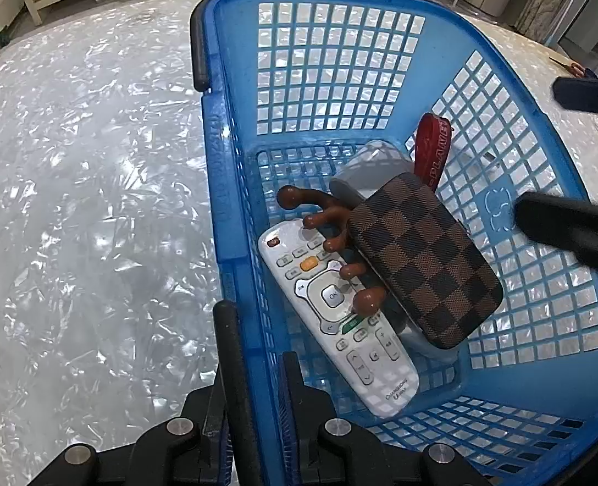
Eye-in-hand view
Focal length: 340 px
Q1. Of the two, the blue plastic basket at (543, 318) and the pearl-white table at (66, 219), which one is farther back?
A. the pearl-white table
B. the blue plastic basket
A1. A. the pearl-white table

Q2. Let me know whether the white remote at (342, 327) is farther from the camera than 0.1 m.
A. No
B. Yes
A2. B. Yes

